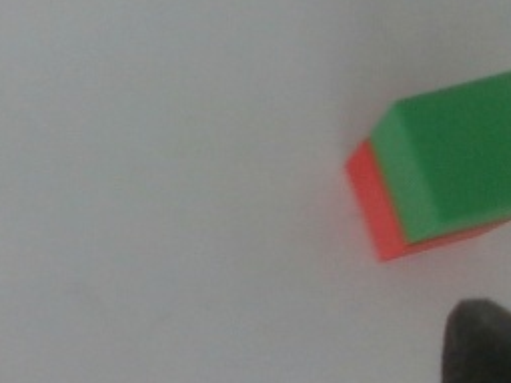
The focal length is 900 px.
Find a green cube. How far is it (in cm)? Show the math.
Pixel: (475, 151)
Endpoints: (444, 89), (488, 221)
Size in pixels = sqrt((488 - 444)**2 + (221 - 89)**2) = 139 px
True size ~ 4.8 cm
Distance = focal length * true size / size in pixels = 900 * 4.8 / 139 = 31.1 cm
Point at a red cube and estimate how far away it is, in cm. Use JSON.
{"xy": [369, 199], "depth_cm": 39.6}
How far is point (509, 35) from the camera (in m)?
0.44
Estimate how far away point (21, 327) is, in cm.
41.1
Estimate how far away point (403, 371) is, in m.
0.40
